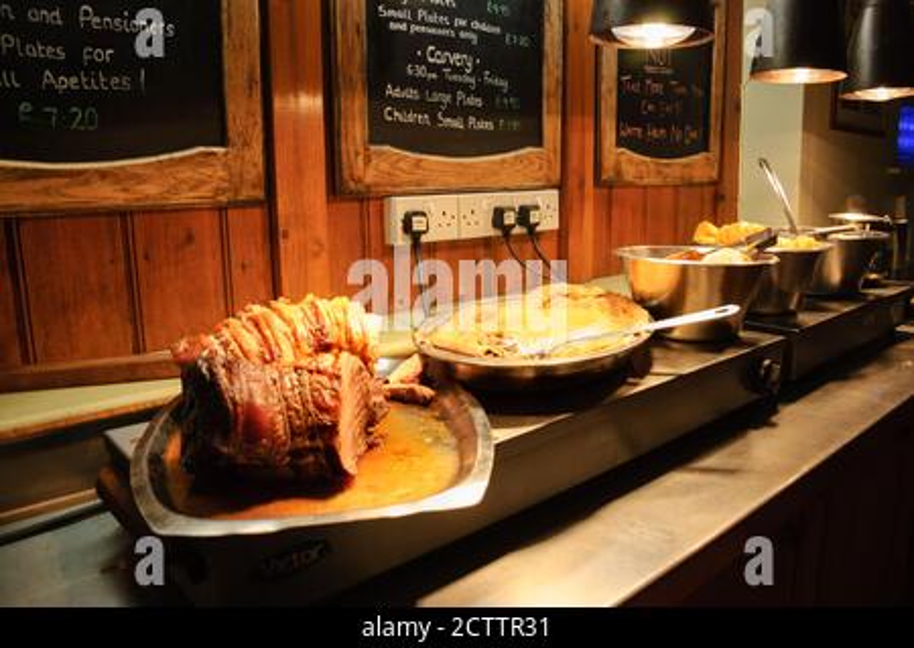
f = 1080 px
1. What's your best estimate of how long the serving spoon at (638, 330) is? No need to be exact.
0.4 meters.
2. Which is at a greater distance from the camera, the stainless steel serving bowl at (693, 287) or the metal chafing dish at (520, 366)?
The stainless steel serving bowl.
